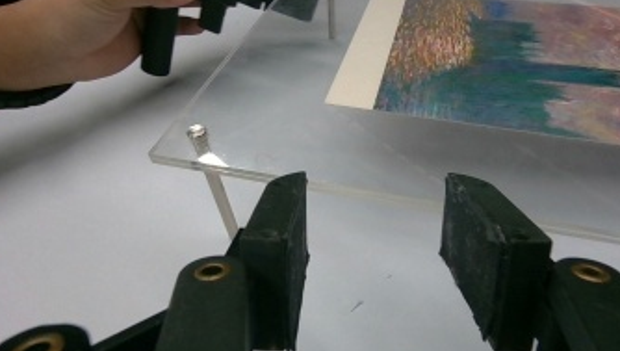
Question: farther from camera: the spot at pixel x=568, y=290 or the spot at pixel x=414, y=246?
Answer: The spot at pixel x=414, y=246

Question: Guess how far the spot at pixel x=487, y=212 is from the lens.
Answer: 7.8 cm

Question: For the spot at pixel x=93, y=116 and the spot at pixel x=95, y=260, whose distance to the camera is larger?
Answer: The spot at pixel x=93, y=116

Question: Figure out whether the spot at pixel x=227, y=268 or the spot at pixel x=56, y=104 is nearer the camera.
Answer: The spot at pixel x=227, y=268

